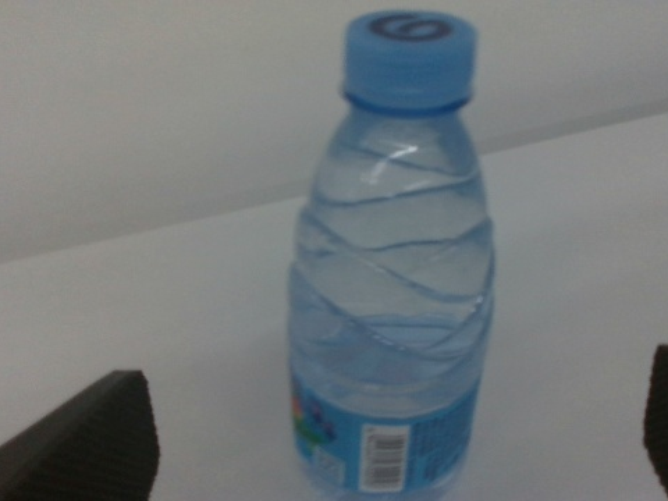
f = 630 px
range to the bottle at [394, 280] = 172mm
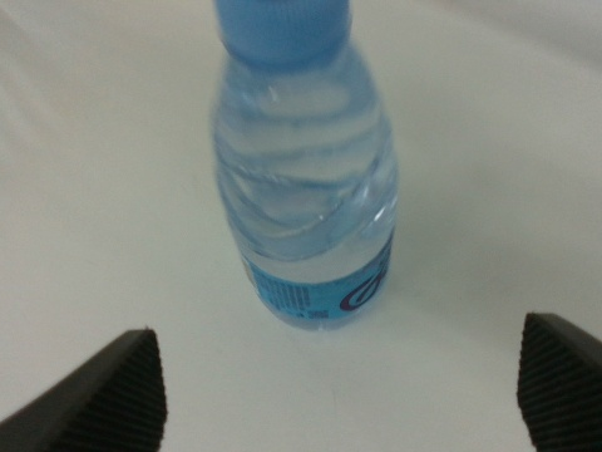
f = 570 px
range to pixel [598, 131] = 319mm
